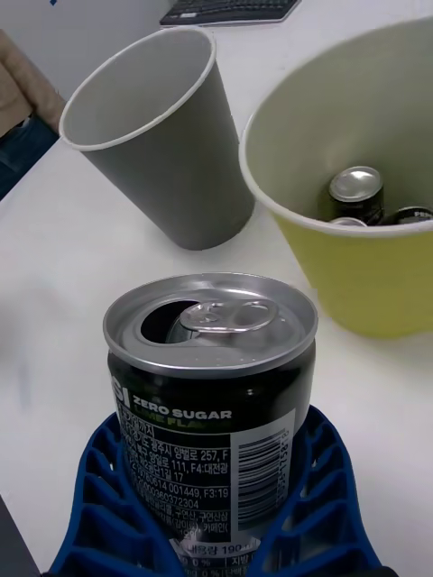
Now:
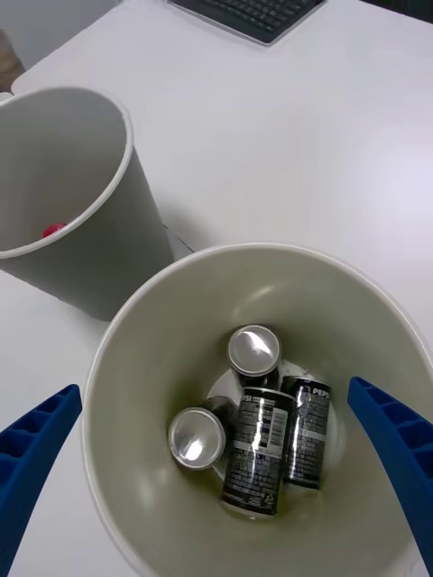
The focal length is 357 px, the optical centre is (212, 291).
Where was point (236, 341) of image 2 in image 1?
[338, 179]
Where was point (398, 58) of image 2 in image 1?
out of view
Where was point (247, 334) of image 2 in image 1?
[346, 174]
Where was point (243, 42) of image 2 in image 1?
[259, 27]
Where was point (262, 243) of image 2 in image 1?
[350, 37]
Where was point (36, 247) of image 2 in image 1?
[160, 119]
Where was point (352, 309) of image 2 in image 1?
out of view
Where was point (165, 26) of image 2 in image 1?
hidden
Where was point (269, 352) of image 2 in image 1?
[370, 178]
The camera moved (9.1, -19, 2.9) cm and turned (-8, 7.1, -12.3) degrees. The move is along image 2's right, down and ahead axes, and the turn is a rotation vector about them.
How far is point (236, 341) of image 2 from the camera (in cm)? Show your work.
Match in image 1: (338, 179)
Lens distortion: small
Without the rotation = (338, 179) rotated by (8, -7.1, 12.3) degrees = (321, 153)
Disparity in y = 153 - 341 = -188 px
Pixels from centre = 153 - 291 = -138 px
Depth = (focal length * move down - pixels from centre * move ahead) / disparity = (357 * (-19) - (-138) * 2.9) / (-188) = (-6783 - (-400.2)) / (-188) = -6382.8 / (-188) = 34.0 cm
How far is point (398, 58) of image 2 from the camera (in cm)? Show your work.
Match in image 1: out of view, so can't triangulate
Estimated depth ≈ 61.0 cm
